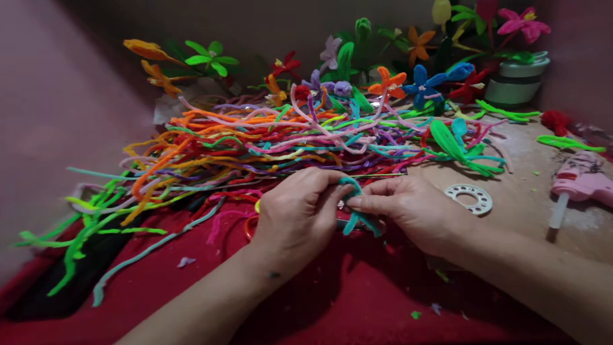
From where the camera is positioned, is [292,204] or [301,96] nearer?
[292,204]

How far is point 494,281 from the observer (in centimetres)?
14.5

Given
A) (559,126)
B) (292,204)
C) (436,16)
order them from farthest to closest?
1. (436,16)
2. (559,126)
3. (292,204)

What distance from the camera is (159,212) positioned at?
37.5 centimetres

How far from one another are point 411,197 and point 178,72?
522 millimetres

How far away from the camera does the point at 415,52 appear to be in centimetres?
36.0

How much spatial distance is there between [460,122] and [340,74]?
0.238 metres

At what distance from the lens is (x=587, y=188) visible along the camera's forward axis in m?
0.171

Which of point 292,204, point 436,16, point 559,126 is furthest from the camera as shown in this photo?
point 436,16

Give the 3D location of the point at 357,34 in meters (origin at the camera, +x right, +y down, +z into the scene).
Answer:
(0.081, -0.300, 0.312)

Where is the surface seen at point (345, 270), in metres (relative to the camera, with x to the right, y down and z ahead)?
(0.042, 0.132, 0.229)

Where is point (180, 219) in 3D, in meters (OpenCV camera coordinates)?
(-0.168, 0.083, 0.350)

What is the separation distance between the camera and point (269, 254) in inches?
6.52

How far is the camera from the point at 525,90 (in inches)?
11.35

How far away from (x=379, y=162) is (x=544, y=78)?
1.121 ft

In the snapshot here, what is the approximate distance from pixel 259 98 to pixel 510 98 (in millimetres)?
505

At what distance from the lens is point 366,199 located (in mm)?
189

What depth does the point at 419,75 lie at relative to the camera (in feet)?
1.051

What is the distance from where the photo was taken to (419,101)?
34.9 cm

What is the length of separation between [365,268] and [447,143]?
0.741 feet

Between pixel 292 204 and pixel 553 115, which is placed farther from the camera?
pixel 553 115

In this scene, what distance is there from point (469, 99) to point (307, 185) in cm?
39.7
